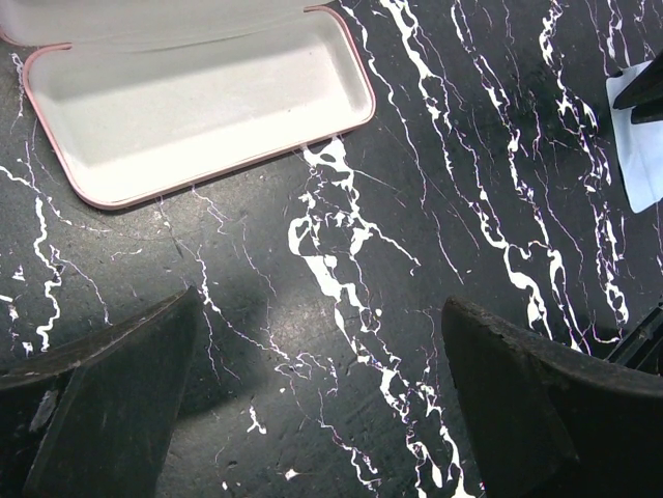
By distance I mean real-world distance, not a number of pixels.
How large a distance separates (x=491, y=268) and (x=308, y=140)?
162mm

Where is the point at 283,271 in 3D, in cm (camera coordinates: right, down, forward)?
(-2.1, 1.0, 21.5)

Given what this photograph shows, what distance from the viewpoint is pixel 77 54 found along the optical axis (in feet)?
0.55

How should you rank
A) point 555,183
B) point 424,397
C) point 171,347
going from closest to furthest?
point 171,347, point 424,397, point 555,183

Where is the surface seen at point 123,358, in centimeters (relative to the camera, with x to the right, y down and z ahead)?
(-4.7, 2.5, 9.4)

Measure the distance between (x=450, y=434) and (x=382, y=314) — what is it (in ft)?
0.30

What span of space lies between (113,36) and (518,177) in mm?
279

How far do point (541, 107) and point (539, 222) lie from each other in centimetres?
9.8

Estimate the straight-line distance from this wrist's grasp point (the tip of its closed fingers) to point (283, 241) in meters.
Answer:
0.07

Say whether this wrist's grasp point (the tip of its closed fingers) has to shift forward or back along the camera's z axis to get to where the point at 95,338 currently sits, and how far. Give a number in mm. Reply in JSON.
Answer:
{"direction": "back", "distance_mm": 52}

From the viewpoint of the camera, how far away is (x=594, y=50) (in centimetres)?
37.9

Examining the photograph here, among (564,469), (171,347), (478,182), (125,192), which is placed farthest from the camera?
(478,182)

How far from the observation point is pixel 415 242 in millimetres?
258

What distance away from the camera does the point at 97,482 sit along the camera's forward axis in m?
0.08

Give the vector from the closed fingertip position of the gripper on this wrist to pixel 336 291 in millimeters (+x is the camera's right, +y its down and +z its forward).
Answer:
(9, 3, 80)

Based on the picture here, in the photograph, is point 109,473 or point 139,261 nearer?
point 109,473

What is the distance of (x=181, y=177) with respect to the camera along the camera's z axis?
0.633 feet

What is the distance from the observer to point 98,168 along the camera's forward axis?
177 millimetres

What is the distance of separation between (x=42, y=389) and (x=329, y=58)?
0.738 feet

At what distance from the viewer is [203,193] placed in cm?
20.0

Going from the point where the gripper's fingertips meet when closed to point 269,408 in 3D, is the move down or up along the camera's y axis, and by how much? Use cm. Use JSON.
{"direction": "down", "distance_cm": 6.0}

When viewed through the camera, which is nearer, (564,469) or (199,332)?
(564,469)

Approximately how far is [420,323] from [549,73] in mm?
253

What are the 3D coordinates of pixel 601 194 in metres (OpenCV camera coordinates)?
(0.250, -0.051, 0.362)

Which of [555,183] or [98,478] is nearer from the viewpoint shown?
[98,478]

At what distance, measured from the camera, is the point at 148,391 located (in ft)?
0.35

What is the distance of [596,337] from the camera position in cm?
33.9
